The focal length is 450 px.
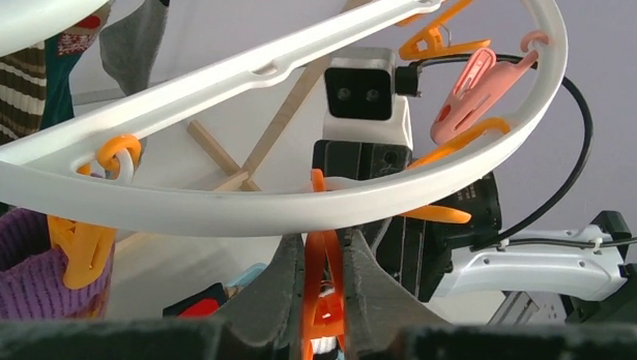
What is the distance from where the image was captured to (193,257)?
654mm

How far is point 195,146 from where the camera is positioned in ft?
2.548

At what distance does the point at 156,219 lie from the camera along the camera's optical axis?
111mm

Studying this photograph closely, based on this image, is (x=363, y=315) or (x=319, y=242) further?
(x=319, y=242)

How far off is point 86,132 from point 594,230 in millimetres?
459

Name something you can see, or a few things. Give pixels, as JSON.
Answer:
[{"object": "orange clip", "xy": [323, 291]}]

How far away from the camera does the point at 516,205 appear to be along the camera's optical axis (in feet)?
3.073

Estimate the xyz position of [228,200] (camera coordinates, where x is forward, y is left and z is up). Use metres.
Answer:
(0.114, 0.023, -0.005)

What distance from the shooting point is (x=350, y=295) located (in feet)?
0.297

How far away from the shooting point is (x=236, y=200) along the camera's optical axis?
11.5 centimetres

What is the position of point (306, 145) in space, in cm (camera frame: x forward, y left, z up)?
(92.1, 2.4, 7.1)

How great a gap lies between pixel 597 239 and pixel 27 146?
46.4 centimetres

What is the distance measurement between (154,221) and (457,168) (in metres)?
0.087

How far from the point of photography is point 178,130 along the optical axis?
2.561ft

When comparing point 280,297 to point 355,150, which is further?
point 355,150

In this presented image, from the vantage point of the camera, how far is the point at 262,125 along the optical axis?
35.22 inches

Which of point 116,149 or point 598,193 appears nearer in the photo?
point 116,149

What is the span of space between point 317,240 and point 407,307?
0.049 metres
